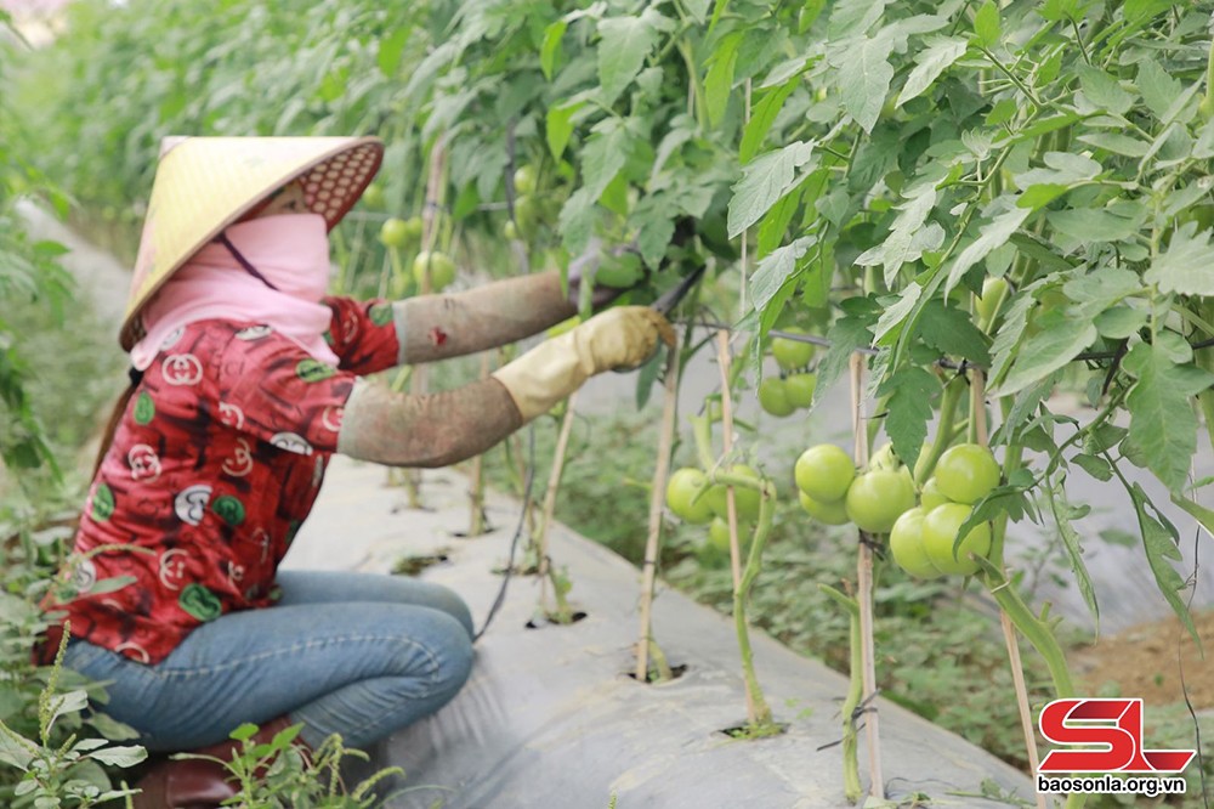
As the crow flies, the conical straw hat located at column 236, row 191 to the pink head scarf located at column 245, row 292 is 0.13m.
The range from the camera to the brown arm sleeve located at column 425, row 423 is 2.29m.
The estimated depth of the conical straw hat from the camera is 2.39m.
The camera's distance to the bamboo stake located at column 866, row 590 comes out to 2.03m.
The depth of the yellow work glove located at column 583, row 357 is 2.35m.
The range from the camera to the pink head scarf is 2.39m.
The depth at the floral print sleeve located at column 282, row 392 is 2.28m.
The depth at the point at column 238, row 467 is 2.41m.
